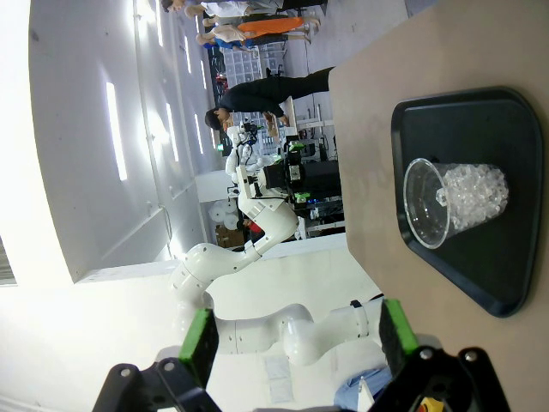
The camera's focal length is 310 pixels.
is point (266, 294) nearer to camera compared to point (163, 154)
True or false?
Answer:
true
Point (425, 45) is how far from the camera?
Answer:
36 cm
As seen in the photo, which lies farther from the camera: point (472, 161) or point (99, 84)?
Answer:
point (99, 84)
If you measured from the camera, would point (130, 52) or point (507, 208) be closer?
Answer:
point (507, 208)
How far is point (99, 84) to point (163, 154)?
Answer:
191 cm
Point (425, 45) to point (130, 52), how far?
Answer:
400 cm
